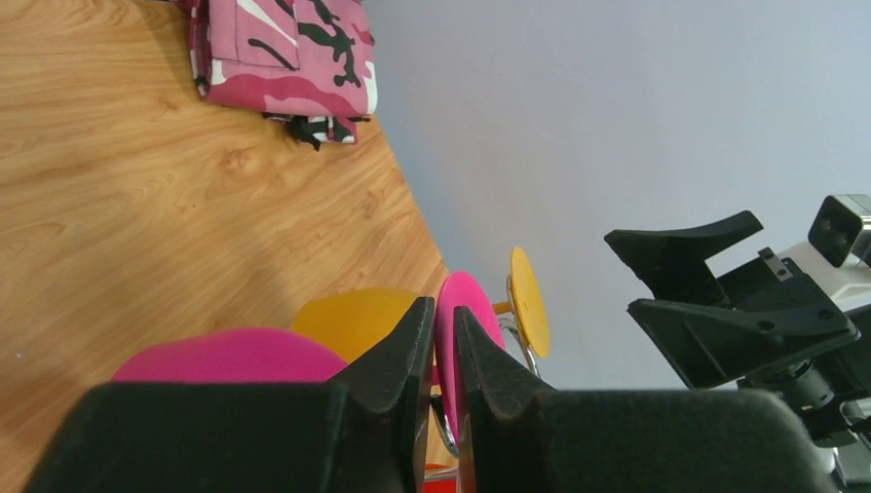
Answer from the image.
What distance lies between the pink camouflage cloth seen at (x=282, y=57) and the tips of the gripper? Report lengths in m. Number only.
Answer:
0.393
